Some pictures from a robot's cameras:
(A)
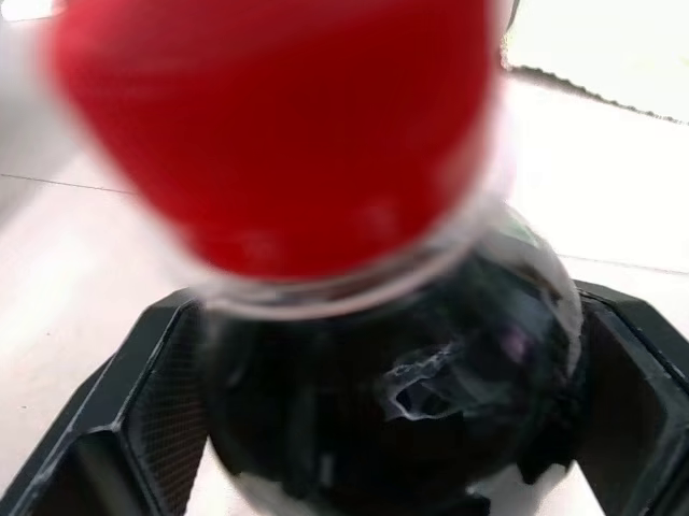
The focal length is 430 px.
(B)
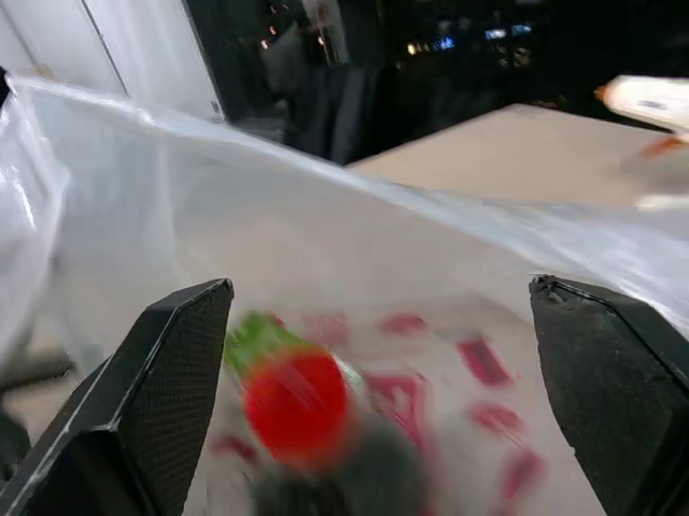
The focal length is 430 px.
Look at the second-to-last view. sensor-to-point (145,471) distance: 0.06 m
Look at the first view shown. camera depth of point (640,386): 0.06 m
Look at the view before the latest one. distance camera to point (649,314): 0.07 m
